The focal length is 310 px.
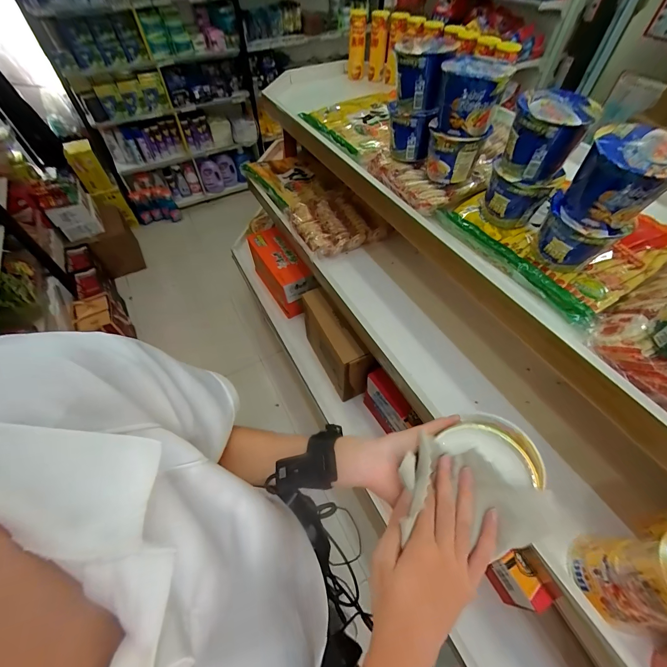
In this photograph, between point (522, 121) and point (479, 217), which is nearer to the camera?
point (522, 121)

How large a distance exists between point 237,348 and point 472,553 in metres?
1.75

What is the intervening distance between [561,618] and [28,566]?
110.3cm

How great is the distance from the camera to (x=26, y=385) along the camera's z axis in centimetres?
18.6

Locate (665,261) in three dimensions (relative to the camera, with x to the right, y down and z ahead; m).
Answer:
(0.653, -0.141, 0.620)

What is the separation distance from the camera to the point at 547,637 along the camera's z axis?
771mm

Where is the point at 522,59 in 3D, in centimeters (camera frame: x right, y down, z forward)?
(117.4, -169.8, 195.0)

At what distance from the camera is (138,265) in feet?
7.99

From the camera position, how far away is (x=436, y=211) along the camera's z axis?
71.8cm

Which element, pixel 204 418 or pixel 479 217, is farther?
pixel 479 217

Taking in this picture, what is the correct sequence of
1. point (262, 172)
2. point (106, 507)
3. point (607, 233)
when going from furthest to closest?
1. point (262, 172)
2. point (607, 233)
3. point (106, 507)

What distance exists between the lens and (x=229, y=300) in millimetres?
1886

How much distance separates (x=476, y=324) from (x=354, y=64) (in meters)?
1.17

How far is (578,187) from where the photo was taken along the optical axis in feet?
1.71

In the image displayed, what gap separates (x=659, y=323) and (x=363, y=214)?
0.87 metres

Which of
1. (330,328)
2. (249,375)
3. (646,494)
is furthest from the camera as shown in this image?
(249,375)

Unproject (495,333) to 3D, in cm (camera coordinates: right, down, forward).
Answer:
(49.3, -0.1, 95.7)

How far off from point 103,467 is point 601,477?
0.91 meters

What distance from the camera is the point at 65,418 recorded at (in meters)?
0.19

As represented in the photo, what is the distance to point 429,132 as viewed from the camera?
0.69m

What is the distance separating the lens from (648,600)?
47.6 cm

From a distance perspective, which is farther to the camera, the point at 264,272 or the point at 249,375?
the point at 249,375

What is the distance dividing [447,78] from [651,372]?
1.950 ft
